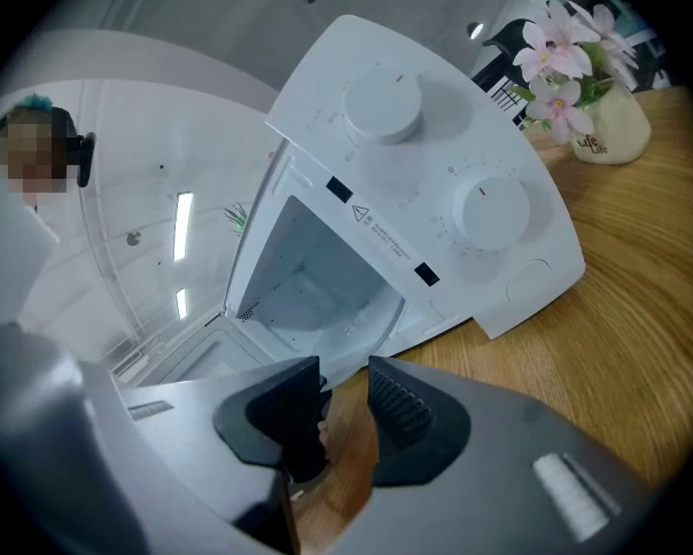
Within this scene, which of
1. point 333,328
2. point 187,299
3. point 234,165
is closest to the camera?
point 333,328

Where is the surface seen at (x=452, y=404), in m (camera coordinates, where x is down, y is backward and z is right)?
(0.049, -0.052, 0.041)

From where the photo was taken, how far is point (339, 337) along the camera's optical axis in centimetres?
33.0

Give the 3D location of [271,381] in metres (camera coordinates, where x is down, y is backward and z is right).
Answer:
(0.049, -0.071, -0.035)

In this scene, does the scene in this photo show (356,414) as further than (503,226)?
Yes

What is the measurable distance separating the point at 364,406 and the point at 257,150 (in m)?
3.653

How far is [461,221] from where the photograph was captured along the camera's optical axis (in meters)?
0.074

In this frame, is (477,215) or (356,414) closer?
(477,215)

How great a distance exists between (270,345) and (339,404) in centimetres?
17.6

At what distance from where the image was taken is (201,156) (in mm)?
1729

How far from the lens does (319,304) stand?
1.602 ft

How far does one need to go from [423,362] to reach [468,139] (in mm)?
202

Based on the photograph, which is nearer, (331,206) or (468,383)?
(468,383)

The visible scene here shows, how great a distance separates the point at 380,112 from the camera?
6.0cm

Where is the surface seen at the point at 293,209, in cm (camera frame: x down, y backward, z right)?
(-7.1, -16.8, -5.5)

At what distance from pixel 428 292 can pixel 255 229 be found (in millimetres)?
194

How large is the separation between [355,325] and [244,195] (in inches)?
154.42

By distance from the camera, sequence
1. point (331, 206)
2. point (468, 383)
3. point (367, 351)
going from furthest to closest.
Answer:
point (367, 351), point (331, 206), point (468, 383)

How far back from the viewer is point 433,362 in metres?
0.164

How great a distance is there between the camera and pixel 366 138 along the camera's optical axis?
7.7 cm

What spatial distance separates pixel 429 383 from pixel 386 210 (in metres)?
0.095

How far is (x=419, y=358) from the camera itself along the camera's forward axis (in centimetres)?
18.6

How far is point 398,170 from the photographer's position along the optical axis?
3.28 inches
